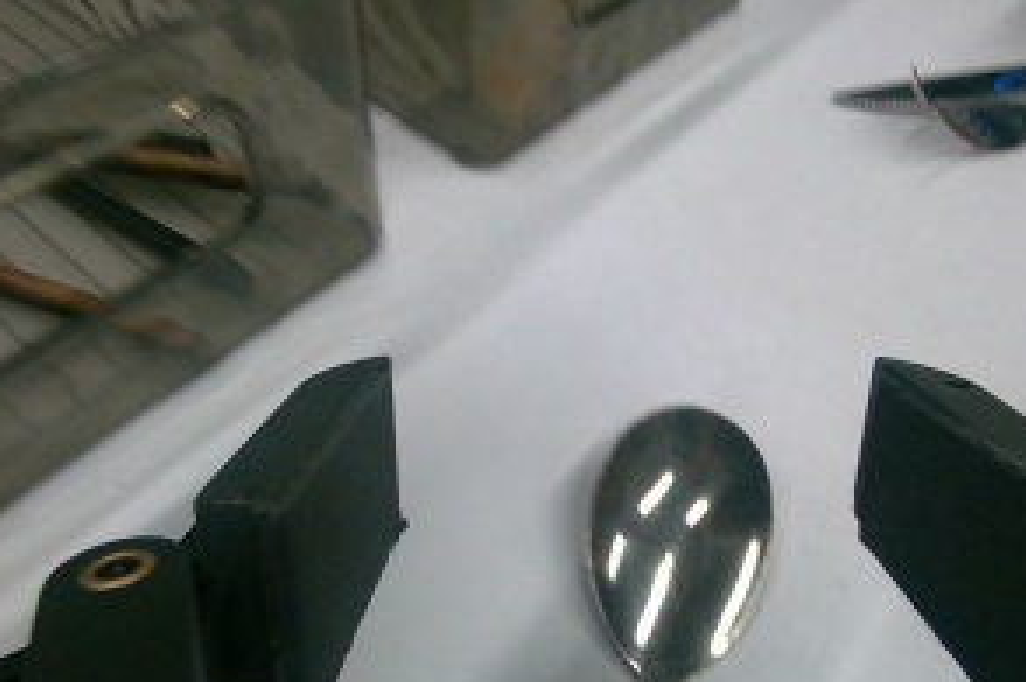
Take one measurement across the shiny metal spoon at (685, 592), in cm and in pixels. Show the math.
Actual size ≈ 3.1 cm
Endpoints: (597, 592), (754, 592)
Size in the image = 754 - 597 = 157 px
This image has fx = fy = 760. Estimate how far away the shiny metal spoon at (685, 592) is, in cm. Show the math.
Distance = focal length * actual size / size in the image = 760 * 3.1 / 157 = 15.0 cm
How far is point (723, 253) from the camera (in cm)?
21.1
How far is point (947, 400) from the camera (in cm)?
8.5
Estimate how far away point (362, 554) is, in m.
0.086
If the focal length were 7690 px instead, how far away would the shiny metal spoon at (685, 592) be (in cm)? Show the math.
Distance = focal length * actual size / size in the image = 7690 * 3.1 / 157 = 151.8 cm
